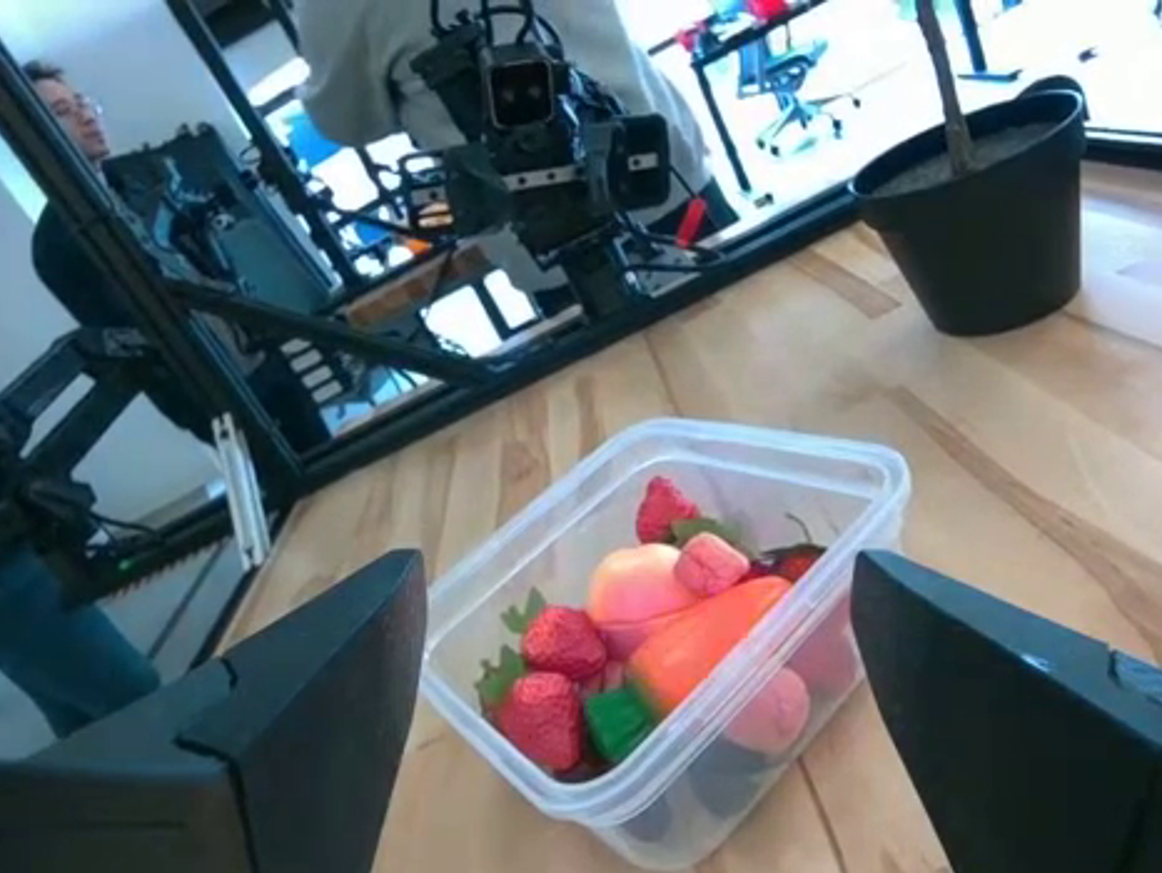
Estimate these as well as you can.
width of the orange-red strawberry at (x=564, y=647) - 3 centimetres
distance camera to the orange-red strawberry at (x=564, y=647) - 31 centimetres
